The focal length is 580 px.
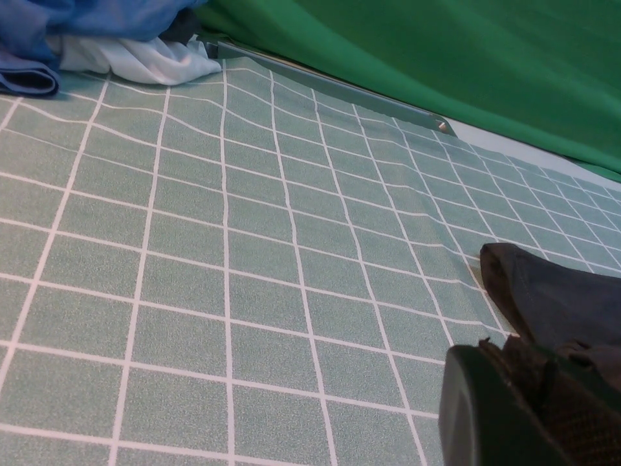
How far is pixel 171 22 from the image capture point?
497 millimetres

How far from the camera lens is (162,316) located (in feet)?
1.00

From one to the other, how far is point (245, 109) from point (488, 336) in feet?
0.98

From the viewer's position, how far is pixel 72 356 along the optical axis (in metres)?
0.27

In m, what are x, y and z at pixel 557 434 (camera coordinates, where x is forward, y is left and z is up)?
(0.089, -0.036, -0.030)

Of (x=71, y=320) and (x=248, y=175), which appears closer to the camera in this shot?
(x=71, y=320)

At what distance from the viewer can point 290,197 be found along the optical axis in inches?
17.51

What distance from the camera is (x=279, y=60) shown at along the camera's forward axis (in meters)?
0.64

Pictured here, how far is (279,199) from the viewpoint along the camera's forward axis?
17.24 inches

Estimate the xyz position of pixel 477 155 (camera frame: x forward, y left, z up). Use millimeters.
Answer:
(646, -179, 84)

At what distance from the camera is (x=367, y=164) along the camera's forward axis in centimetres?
53.6

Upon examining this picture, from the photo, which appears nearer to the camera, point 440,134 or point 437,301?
point 437,301

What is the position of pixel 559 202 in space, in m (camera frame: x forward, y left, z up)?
(0.611, -0.251, 0.030)

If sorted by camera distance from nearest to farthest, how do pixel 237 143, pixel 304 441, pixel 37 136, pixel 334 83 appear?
1. pixel 304 441
2. pixel 37 136
3. pixel 237 143
4. pixel 334 83

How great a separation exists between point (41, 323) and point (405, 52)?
1.693 ft

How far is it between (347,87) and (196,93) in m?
0.19

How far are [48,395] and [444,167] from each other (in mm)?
443

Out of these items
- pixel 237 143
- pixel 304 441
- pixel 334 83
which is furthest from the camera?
pixel 334 83

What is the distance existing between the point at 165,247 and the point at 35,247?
7.3cm

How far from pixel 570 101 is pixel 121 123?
551 millimetres

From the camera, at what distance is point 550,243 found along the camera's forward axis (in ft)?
1.74

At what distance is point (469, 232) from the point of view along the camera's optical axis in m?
0.49

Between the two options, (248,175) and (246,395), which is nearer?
(246,395)
